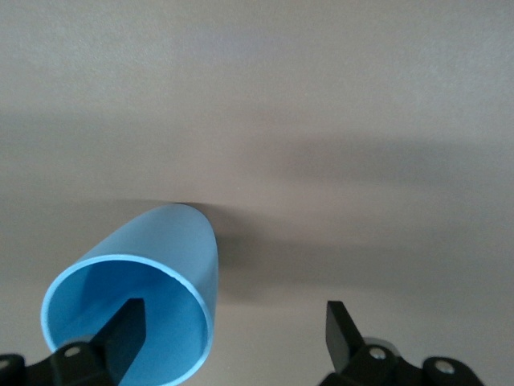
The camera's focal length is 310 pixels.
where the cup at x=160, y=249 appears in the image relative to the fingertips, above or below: Above.
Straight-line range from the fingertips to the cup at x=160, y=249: 0.05 m.
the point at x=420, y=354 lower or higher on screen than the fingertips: Lower.
